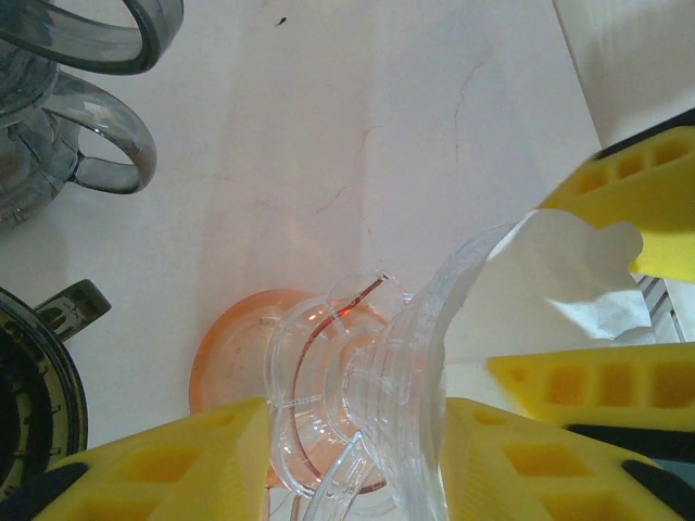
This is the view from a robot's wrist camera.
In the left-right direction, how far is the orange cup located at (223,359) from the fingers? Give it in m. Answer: Left by 0.069 m
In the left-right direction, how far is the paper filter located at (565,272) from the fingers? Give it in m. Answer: Right by 0.065 m
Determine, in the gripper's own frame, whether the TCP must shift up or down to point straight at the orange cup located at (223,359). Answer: Down
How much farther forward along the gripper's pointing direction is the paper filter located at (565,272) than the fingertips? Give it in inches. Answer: 1.9 in
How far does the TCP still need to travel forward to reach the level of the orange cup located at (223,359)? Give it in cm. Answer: 11.3 cm
